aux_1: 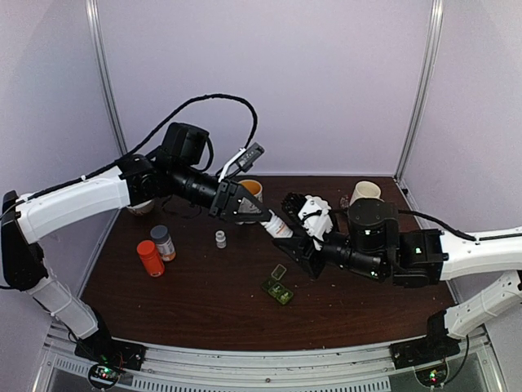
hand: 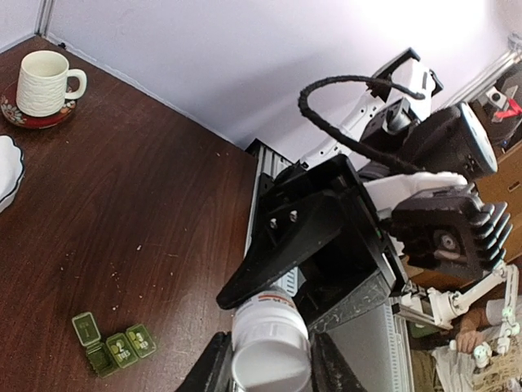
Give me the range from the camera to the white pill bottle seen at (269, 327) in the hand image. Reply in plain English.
It's about 9cm away.

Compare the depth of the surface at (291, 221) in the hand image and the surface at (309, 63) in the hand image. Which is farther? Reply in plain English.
The surface at (309, 63) in the hand image sits farther back.

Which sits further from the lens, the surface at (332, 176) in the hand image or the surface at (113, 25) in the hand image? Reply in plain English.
The surface at (113, 25) in the hand image, I'd say.

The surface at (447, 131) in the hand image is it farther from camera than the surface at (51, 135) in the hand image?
Nope

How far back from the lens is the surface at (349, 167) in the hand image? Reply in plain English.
Roughly 16cm from the viewpoint.

